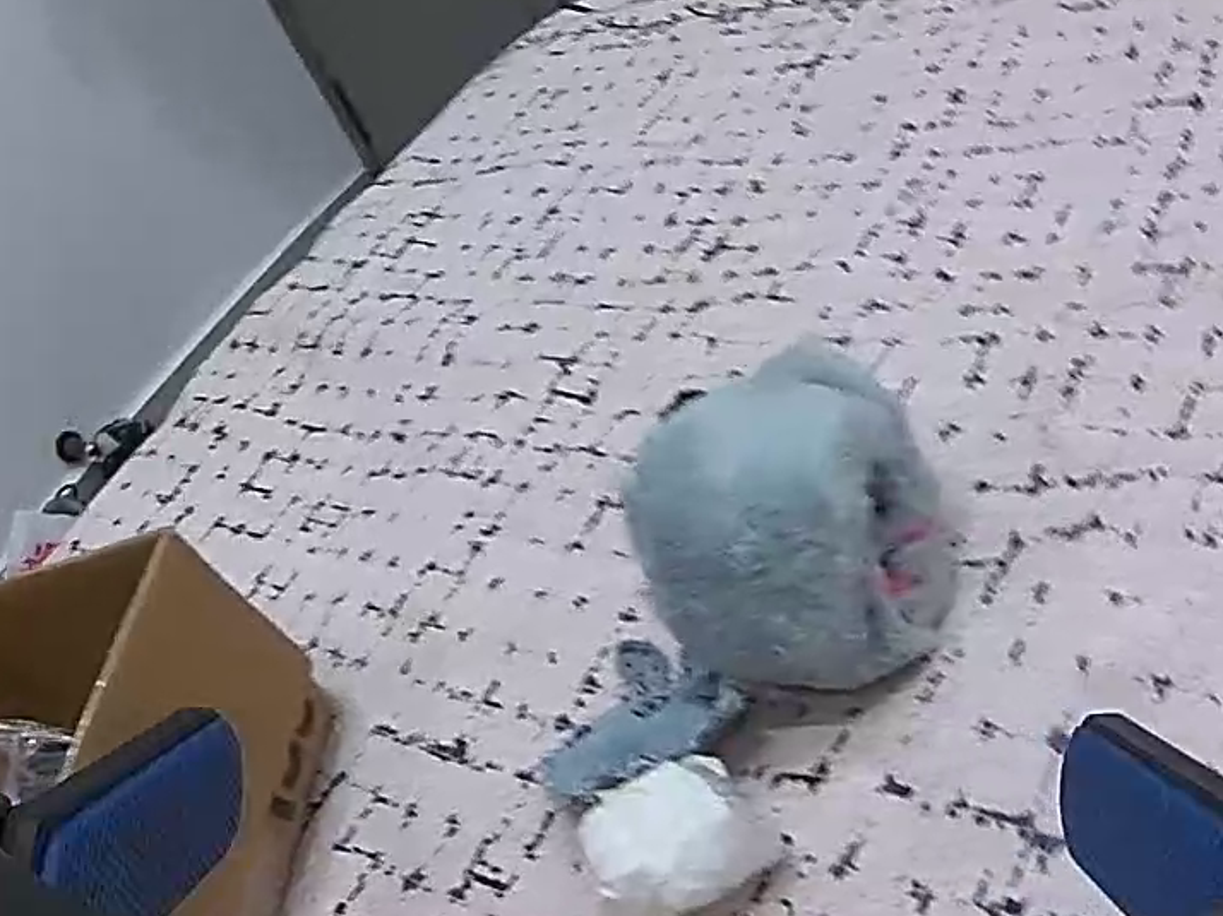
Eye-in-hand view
Edge to edge, the fluffy blue plush seen at column 785, row 499 spans 8.5 cm.
Ranking the fluffy blue plush seen at column 785, row 499 and the cardboard box by depth, the farther comes out as the cardboard box.
